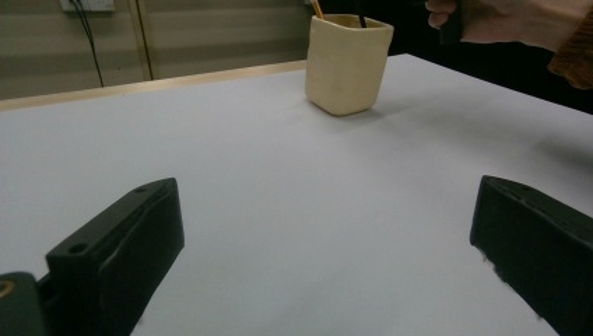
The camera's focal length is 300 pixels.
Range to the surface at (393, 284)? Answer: approximately 200 millimeters
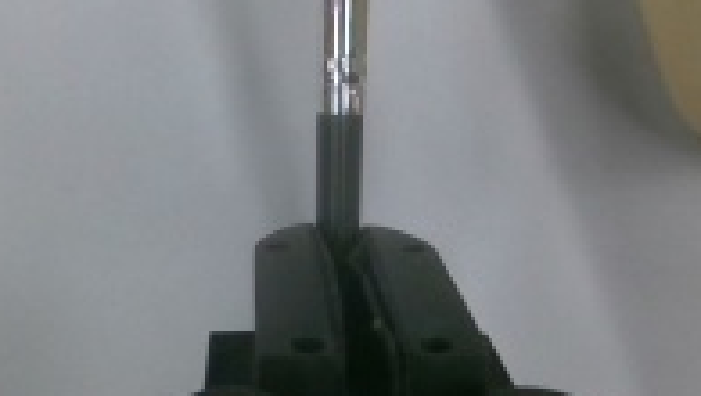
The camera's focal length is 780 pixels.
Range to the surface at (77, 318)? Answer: approximately 147 millimeters
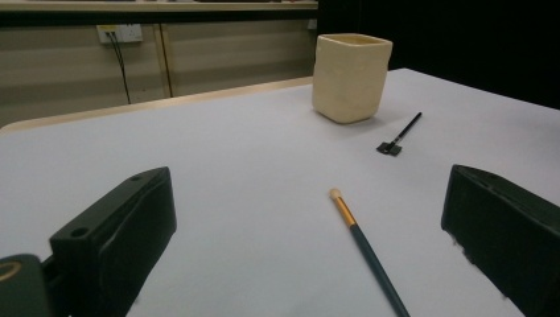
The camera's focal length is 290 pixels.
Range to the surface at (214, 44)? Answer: approximately 1519 millimeters
